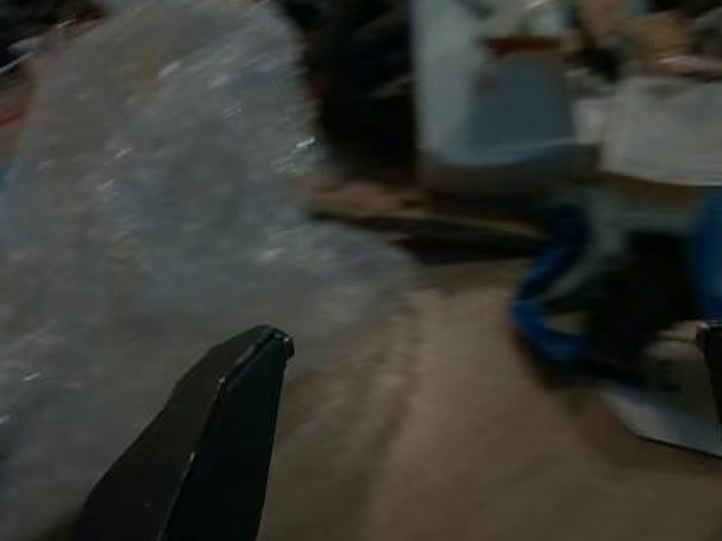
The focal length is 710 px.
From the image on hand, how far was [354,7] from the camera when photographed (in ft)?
1.245

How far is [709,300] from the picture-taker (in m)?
0.191

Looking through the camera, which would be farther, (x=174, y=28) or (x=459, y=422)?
(x=174, y=28)

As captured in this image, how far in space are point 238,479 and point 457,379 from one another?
14.8 cm

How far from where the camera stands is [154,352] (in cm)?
18.1

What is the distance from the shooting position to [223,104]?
0.694 feet

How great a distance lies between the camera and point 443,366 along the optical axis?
0.231 metres

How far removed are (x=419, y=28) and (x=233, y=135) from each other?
14.7 cm

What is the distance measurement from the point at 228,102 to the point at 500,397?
12.3cm

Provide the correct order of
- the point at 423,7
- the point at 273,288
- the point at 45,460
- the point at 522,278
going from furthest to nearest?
the point at 423,7
the point at 522,278
the point at 273,288
the point at 45,460

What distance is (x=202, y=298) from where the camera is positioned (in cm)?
18.8

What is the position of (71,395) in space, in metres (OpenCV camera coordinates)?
(-0.066, 0.028, 0.169)

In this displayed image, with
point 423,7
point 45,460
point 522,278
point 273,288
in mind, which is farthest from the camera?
point 423,7

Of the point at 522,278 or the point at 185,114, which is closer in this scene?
the point at 185,114

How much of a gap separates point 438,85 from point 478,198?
0.174 ft

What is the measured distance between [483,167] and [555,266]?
0.187 feet

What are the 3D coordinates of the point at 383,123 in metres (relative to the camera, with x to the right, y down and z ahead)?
(0.012, -0.074, 0.352)

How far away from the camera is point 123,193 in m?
0.183

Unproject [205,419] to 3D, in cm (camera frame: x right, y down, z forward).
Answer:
(-1.7, 1.7, 8.1)

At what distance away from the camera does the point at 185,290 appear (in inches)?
7.23

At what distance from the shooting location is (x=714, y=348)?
3.94 inches

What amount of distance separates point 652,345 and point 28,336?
18.3 centimetres
